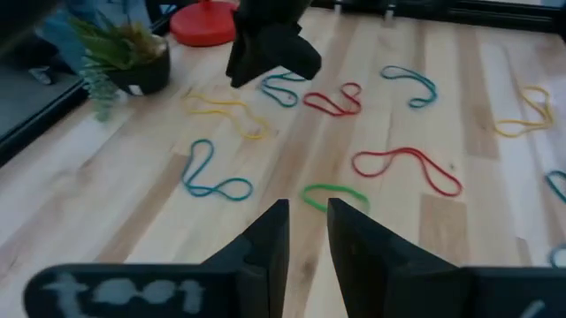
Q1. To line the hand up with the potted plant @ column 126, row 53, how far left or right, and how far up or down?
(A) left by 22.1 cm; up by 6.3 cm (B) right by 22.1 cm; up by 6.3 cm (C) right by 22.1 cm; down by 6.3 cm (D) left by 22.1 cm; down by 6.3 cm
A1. A

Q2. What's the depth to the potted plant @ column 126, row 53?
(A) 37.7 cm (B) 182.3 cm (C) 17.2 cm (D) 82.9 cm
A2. A

